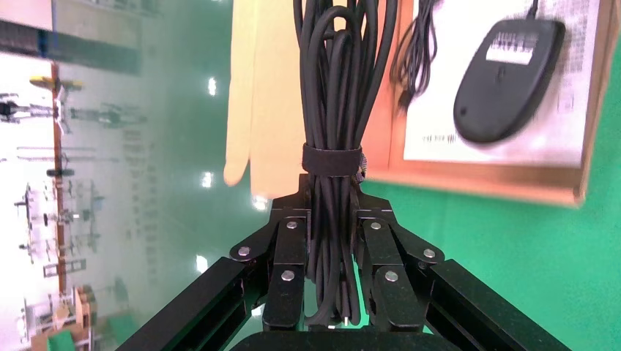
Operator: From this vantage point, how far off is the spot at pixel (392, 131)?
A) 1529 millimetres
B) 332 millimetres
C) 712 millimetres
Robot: B
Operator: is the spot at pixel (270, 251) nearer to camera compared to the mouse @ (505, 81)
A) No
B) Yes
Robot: B
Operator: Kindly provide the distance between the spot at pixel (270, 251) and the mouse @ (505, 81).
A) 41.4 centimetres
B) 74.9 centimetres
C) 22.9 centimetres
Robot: C
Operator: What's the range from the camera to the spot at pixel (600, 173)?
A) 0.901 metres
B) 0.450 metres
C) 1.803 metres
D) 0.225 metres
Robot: D
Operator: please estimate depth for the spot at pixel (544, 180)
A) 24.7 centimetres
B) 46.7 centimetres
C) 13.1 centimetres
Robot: A
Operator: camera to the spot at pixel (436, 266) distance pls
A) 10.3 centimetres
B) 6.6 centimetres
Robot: A
